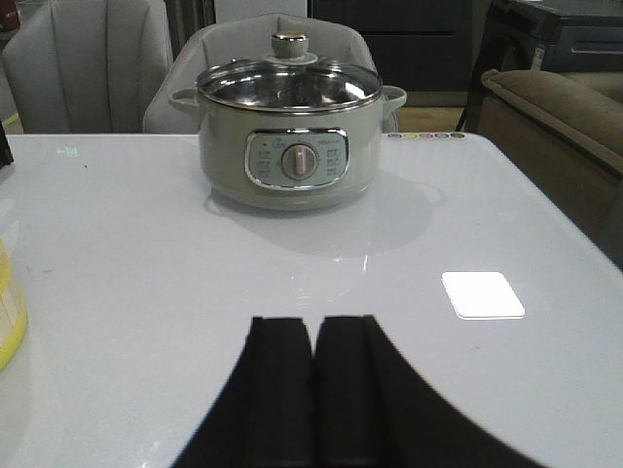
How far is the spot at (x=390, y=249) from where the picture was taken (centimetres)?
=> 54.6 centimetres from the camera.
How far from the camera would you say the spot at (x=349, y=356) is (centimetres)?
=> Roughly 10.7 centimetres from the viewpoint.
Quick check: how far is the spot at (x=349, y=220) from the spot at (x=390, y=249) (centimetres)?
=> It's about 7.5 centimetres.
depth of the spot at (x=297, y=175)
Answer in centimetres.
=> The depth is 54.4 centimetres.
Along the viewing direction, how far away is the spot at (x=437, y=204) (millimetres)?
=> It's 643 millimetres away.
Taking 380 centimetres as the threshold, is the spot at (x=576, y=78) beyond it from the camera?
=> no
